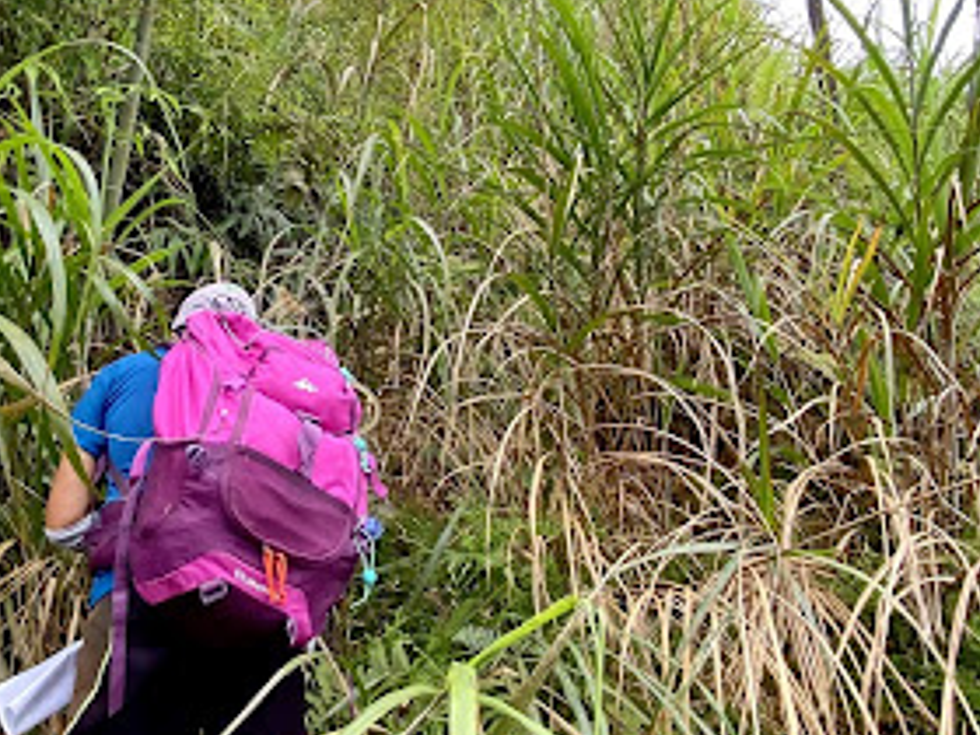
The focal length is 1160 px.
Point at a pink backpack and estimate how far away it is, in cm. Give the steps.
Pixel: (246, 488)
Edge pixels: (117, 705), (278, 334)
Apparent size = √((278 - 117)² + (705 - 334)²) = 404 px
Real size ≈ 54.7 cm
Distance = focal length · real size / apparent size = 1160 · 54.7 / 404 = 157.1 cm
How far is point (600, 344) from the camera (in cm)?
232.9
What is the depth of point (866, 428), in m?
2.09
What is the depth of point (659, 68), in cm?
216.6
